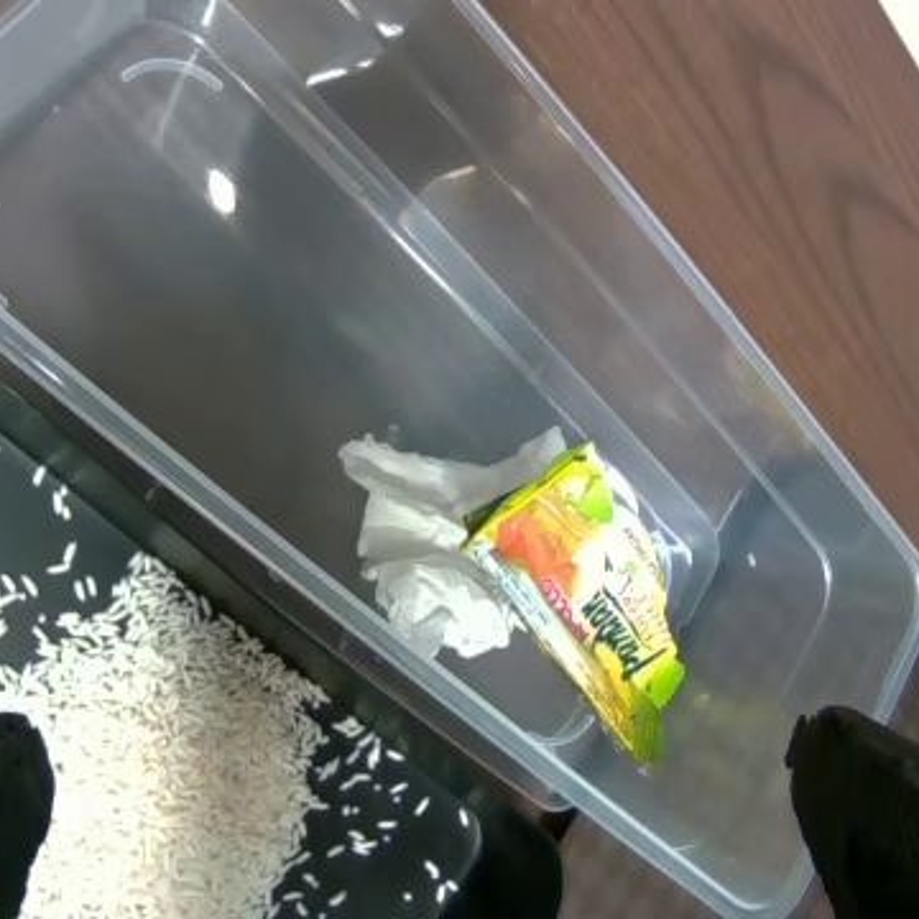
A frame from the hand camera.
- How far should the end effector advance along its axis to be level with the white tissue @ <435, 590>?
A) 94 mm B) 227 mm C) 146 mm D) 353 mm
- C)
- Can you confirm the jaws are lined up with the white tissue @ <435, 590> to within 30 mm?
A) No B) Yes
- A)
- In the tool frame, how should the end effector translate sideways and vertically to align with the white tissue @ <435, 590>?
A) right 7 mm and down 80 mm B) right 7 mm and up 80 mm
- A)
